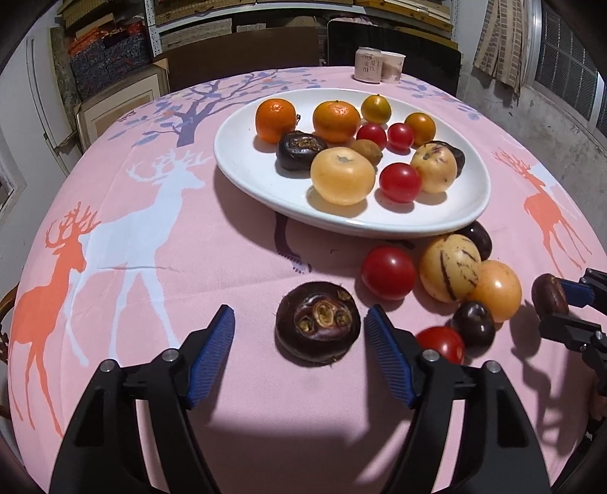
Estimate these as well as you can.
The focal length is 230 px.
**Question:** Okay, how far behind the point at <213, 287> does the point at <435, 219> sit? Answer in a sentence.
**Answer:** Compared with the point at <213, 287>, the point at <435, 219> is farther from the lens by 2.2 cm.

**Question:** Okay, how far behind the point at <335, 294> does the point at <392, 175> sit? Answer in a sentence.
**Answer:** Compared with the point at <335, 294>, the point at <392, 175> is farther from the lens by 4.0 cm.

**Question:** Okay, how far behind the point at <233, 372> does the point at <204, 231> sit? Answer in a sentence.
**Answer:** Compared with the point at <233, 372>, the point at <204, 231> is farther from the lens by 5.5 cm.

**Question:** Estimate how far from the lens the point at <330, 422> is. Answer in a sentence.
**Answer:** From the viewpoint of this photo, the point at <330, 422> is 8.8 cm away.

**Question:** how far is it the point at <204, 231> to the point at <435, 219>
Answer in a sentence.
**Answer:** The point at <435, 219> lies at a distance from the point at <204, 231> of about 17.1 cm.

